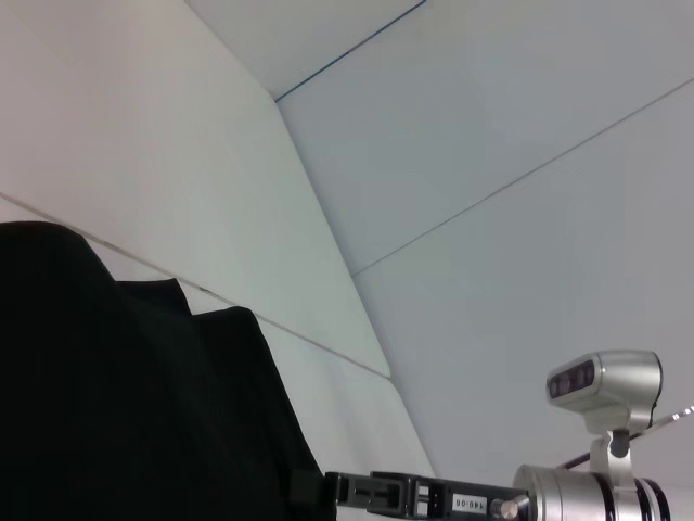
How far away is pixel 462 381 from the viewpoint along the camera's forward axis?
3.013 ft

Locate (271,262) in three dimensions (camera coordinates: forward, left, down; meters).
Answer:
(0.733, 0.076, -0.003)

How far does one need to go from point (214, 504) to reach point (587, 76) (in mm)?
829

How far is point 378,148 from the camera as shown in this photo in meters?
1.09

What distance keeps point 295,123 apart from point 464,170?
0.33 m

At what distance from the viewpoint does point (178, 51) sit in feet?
2.68

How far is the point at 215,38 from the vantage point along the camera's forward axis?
102.8 cm

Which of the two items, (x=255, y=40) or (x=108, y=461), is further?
(x=255, y=40)

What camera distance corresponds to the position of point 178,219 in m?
0.57

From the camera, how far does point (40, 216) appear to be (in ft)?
1.31

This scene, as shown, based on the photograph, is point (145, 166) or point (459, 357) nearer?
point (145, 166)

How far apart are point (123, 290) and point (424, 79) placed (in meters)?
0.78

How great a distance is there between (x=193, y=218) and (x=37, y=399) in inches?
11.98

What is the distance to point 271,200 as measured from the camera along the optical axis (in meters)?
0.85

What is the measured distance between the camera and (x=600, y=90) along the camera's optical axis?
3.139 feet

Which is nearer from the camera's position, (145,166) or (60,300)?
(60,300)

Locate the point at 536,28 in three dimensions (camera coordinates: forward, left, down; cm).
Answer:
(102.0, -30.1, -36.2)
